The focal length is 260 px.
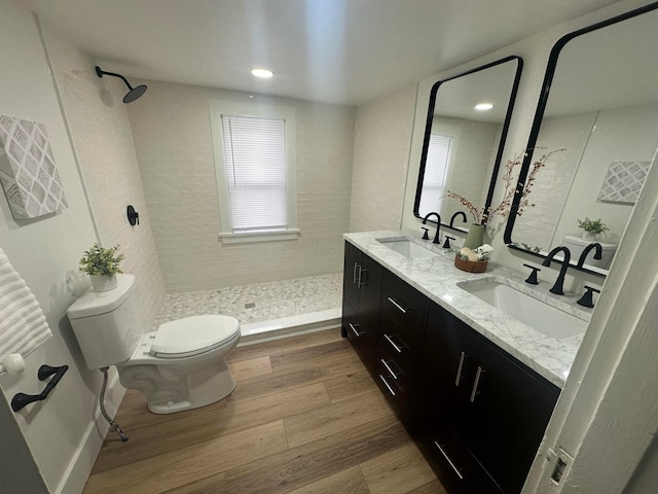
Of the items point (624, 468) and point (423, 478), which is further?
point (423, 478)

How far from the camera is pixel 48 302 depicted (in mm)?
1137

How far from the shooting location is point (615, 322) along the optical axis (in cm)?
37

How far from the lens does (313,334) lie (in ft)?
7.66

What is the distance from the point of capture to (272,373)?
191 centimetres

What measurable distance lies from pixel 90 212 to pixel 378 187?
2.25m

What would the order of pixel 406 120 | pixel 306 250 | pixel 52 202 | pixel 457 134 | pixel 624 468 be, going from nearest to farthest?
1. pixel 624 468
2. pixel 52 202
3. pixel 457 134
4. pixel 406 120
5. pixel 306 250

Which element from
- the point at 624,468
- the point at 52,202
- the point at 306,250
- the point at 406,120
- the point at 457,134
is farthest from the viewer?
the point at 306,250

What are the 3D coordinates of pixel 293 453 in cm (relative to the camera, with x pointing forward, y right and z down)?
(139, -19, 111)

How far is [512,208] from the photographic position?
1.41 m

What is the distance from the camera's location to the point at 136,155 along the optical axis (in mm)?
2336

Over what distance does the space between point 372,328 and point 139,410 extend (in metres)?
1.57

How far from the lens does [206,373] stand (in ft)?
5.37

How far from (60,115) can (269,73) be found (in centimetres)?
127

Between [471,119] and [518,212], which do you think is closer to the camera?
[518,212]

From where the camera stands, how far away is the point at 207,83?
225 cm

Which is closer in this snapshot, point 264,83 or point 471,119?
point 471,119

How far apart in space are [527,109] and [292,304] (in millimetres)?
2428

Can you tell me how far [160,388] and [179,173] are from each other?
1.88 metres

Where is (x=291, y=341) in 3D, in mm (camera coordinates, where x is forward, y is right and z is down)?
(2248, -327, 821)

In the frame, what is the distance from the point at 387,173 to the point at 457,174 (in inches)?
31.1

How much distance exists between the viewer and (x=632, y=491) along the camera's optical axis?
35cm

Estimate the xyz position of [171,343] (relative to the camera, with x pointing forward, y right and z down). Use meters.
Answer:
(1.48, -0.91, 0.55)
